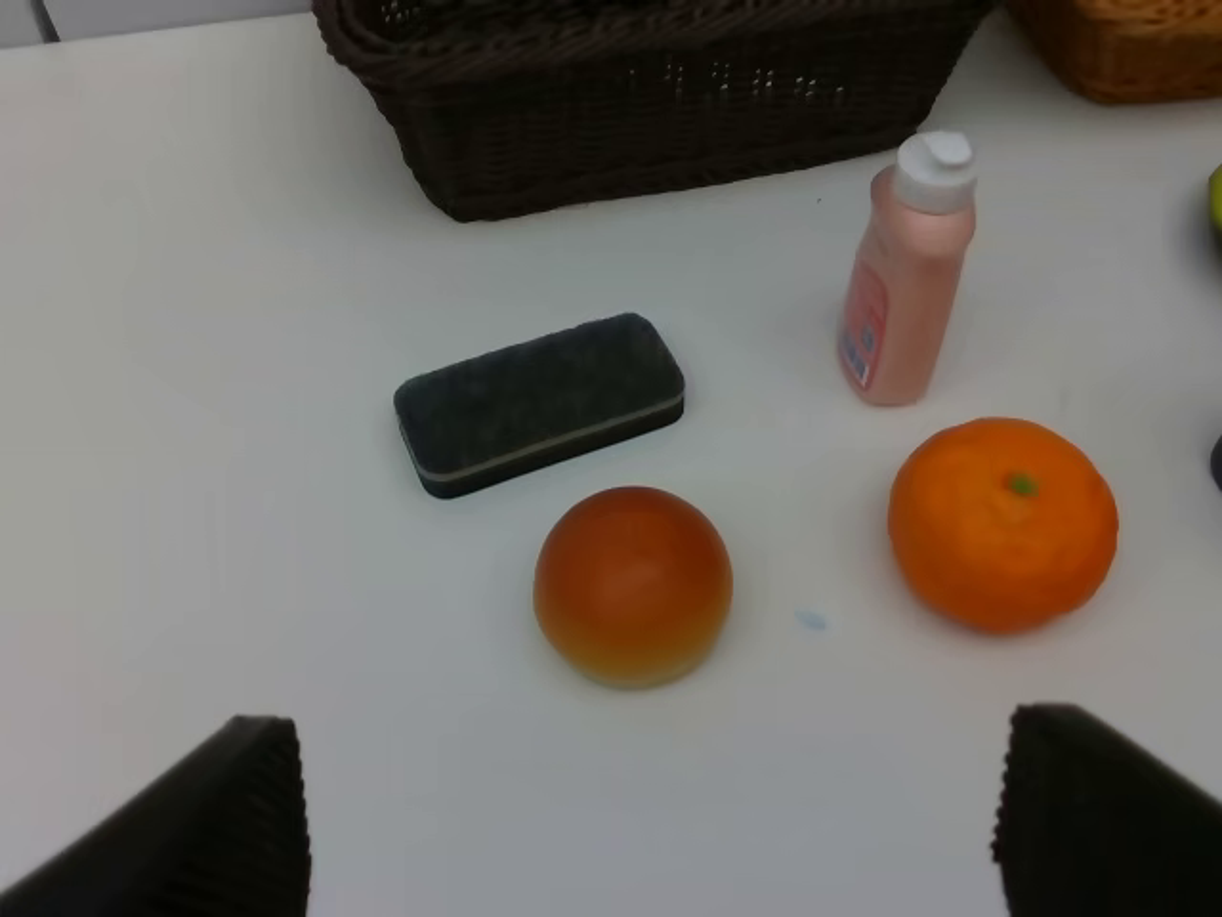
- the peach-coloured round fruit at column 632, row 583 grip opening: 61 millimetres
